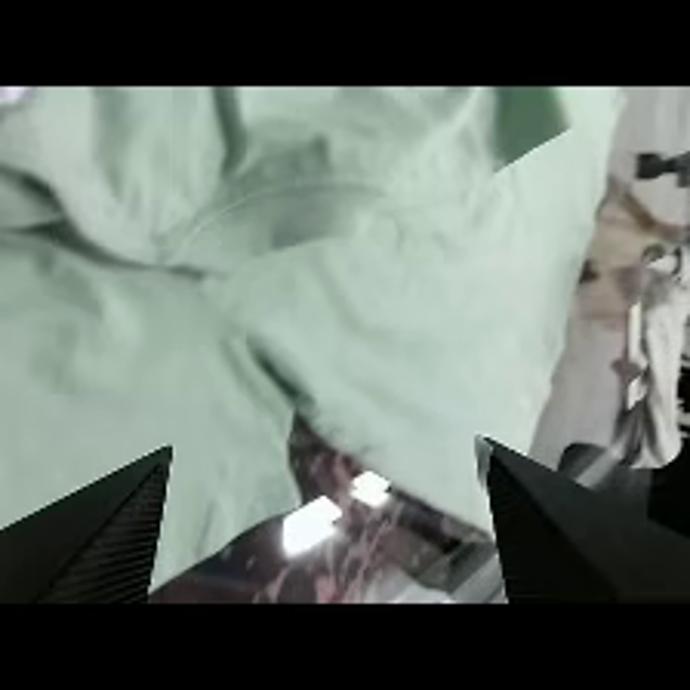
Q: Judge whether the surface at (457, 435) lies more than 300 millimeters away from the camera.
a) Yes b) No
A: a)
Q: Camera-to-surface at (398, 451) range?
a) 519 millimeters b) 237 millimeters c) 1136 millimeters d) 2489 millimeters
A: a)
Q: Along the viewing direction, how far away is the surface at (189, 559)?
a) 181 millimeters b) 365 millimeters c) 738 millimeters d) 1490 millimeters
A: b)
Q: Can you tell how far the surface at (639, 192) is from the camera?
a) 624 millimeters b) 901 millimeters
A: b)
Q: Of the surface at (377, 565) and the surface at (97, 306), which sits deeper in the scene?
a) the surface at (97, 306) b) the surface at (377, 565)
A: b)
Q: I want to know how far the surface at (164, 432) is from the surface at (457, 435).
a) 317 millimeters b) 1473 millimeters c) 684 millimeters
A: a)
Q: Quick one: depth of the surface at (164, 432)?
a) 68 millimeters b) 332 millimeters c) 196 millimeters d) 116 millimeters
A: b)
